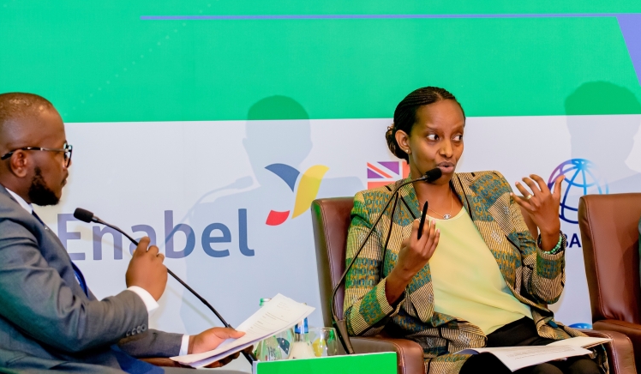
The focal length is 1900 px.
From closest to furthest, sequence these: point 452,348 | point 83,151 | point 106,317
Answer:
point 106,317
point 452,348
point 83,151

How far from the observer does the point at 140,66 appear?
25.0ft

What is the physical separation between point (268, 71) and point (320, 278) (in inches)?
44.4

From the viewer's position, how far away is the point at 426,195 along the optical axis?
6.63 m

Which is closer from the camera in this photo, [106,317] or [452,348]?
[106,317]

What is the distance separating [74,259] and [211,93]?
86 cm

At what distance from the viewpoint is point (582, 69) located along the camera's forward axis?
8.06 meters

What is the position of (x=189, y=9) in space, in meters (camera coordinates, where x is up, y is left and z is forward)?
(0.71, 0.52, 7.67)

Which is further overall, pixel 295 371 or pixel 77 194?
pixel 77 194

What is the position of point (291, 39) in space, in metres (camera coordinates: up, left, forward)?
(0.60, 0.12, 7.77)

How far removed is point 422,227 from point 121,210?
2195 millimetres

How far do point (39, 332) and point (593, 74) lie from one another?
13.1 feet

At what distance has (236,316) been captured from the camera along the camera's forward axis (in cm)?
780

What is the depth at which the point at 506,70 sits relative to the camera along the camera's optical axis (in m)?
7.99

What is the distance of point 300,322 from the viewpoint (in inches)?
230

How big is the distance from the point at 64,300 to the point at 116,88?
3042mm

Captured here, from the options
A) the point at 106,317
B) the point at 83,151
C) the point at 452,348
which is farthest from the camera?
the point at 83,151

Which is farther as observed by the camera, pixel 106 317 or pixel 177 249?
pixel 177 249

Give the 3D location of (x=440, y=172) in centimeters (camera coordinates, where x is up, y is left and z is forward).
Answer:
(5, -39, 626)

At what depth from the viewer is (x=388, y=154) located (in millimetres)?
7911

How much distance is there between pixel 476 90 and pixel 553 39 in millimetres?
414

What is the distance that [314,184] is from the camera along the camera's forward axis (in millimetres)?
7828

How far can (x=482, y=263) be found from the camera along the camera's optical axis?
6.43 meters
